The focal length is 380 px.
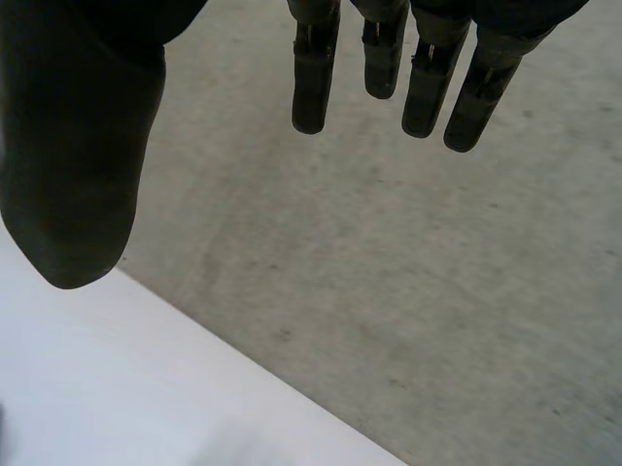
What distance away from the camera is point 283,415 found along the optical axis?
593 mm

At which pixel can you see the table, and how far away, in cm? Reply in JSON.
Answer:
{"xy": [118, 389], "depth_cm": 46.8}

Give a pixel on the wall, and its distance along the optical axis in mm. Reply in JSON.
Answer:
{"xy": [437, 292], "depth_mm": 629}

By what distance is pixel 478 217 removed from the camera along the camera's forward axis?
0.62m

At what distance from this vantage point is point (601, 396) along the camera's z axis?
1.912ft

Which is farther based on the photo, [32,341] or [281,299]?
[281,299]

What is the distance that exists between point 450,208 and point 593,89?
27.6 centimetres

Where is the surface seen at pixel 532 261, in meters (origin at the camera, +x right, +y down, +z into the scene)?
(0.355, 0.051, 0.601)

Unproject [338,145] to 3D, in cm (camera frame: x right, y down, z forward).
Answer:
(5.3, -14.5, 65.8)

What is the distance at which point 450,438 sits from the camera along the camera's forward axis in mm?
628

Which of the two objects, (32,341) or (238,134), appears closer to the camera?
(32,341)

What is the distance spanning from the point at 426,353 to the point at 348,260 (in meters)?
0.20

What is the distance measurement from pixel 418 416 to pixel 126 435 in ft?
1.48

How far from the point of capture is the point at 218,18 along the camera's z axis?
27.51 inches

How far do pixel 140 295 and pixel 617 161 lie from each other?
808 millimetres

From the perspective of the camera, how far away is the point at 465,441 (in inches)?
24.53

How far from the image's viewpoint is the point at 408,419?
0.64 meters

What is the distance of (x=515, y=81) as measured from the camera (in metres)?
0.60
